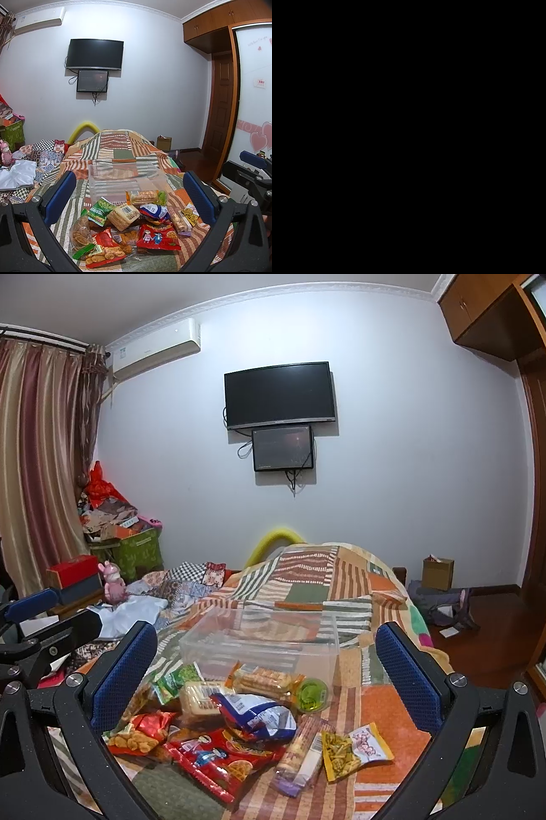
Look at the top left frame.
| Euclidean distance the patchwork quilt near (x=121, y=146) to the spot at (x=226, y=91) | 2.1 m |
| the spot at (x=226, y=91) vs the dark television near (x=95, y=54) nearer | The dark television near (x=95, y=54) |
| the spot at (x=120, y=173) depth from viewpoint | 0.6 m |
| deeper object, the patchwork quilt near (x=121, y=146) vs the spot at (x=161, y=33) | The spot at (x=161, y=33) |
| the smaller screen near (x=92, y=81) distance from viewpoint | 1.4 m |
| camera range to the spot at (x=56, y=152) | 1.0 m |
